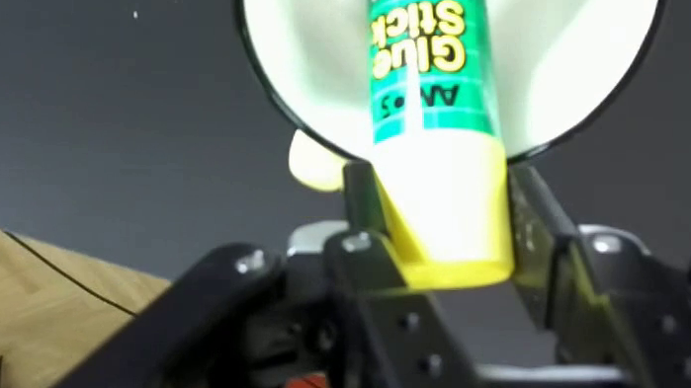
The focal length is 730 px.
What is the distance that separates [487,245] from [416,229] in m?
0.015

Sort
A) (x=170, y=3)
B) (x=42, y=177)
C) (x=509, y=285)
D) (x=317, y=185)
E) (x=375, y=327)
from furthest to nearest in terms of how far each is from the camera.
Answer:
(x=509, y=285) → (x=42, y=177) → (x=170, y=3) → (x=317, y=185) → (x=375, y=327)

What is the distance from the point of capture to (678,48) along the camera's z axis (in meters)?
0.256

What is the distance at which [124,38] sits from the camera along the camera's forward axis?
0.265 metres

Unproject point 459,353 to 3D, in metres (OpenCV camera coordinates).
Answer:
(0.014, 0.020, 0.095)

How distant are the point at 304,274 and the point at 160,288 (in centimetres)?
131.8

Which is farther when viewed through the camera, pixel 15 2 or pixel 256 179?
pixel 256 179

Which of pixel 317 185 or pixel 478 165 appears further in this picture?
pixel 317 185

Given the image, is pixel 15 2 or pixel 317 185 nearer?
pixel 317 185

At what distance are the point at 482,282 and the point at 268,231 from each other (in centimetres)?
17.0

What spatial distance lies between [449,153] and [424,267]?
0.025m

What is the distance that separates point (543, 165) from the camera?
290 millimetres

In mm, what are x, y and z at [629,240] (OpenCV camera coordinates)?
(50, 8, 133)

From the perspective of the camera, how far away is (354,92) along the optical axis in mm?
188

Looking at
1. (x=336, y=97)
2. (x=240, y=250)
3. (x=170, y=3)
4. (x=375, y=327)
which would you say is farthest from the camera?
(x=170, y=3)

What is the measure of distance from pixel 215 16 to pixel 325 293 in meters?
0.164

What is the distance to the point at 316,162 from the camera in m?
0.212

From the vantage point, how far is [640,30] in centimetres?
16.2

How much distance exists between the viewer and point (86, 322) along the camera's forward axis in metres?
1.463

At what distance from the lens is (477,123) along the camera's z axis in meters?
0.162

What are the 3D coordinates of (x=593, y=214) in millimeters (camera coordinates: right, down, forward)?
(101, 8, 304)

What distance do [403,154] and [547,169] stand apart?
145mm

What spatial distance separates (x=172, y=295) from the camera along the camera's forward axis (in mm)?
111
